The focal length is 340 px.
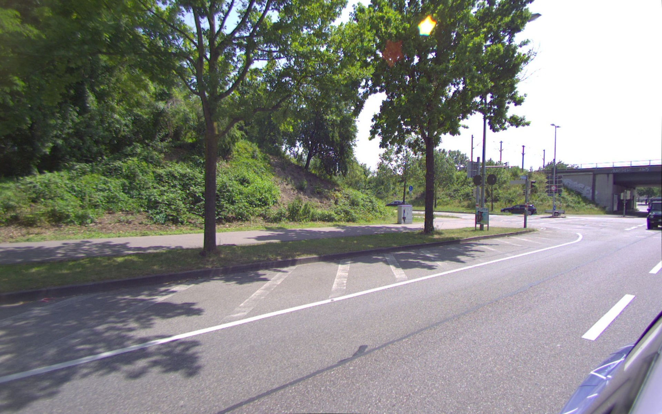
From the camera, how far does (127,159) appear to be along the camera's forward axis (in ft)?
53.5

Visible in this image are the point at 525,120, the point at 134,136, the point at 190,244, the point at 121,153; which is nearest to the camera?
the point at 190,244

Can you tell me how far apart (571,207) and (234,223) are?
54.6m

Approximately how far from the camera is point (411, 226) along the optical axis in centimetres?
1834

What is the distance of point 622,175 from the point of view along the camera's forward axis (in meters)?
54.3

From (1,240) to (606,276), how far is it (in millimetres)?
15144

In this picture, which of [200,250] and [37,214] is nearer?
[200,250]

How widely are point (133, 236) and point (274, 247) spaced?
497 cm

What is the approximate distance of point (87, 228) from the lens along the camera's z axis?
11.5 meters

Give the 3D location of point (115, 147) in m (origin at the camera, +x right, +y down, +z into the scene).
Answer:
(-11.31, -2.87, 18.35)

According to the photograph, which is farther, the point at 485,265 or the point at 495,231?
the point at 495,231

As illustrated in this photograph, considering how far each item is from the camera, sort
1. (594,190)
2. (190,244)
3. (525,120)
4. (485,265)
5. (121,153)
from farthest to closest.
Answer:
(594,190) → (121,153) → (525,120) → (190,244) → (485,265)

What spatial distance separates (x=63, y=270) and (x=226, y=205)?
9.39m

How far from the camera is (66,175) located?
1392 cm

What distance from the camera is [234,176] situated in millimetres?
19014

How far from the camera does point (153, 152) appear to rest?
17.4m

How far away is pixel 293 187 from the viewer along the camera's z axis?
870 inches

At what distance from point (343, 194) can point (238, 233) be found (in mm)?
12048

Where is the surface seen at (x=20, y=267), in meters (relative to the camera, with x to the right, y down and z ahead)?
(-6.16, 1.24, 6.88)

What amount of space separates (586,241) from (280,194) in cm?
1500

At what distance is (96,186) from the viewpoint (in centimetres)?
1367

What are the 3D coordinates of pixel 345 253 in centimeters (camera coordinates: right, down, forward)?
(55, 139, 976)

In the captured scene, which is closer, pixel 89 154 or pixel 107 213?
pixel 107 213
